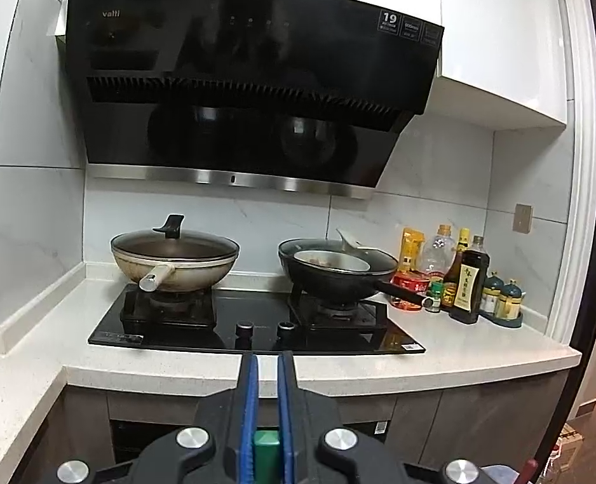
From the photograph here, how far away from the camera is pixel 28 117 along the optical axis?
0.64 metres

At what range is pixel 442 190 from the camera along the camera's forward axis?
1366 millimetres

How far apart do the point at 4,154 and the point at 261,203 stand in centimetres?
78.5

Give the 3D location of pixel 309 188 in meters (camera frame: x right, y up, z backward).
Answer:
(0.035, 0.165, -1.194)

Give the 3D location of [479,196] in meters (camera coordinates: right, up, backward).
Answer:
(0.710, 0.181, -1.407)

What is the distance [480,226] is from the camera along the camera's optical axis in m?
1.43

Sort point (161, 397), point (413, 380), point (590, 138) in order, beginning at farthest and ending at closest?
point (590, 138) → point (413, 380) → point (161, 397)

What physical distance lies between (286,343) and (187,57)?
682 millimetres

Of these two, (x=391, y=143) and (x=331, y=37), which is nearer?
(x=331, y=37)

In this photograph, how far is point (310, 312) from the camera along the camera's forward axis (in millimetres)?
1011

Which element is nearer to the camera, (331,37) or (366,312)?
(331,37)

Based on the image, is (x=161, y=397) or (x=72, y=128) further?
(x=72, y=128)

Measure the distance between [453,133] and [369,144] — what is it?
45.3 centimetres

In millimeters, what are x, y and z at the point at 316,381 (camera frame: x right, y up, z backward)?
(38, -262, -707)

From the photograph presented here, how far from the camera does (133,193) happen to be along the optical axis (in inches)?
44.35

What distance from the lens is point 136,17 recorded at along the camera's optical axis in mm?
708

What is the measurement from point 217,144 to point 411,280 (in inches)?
27.91

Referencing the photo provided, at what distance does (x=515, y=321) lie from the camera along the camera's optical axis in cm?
111.9

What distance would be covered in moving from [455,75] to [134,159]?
90.8 cm

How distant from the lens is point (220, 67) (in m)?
0.82

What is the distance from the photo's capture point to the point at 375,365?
787 mm

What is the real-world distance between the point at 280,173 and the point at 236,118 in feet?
0.72

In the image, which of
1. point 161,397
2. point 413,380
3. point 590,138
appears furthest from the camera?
point 590,138
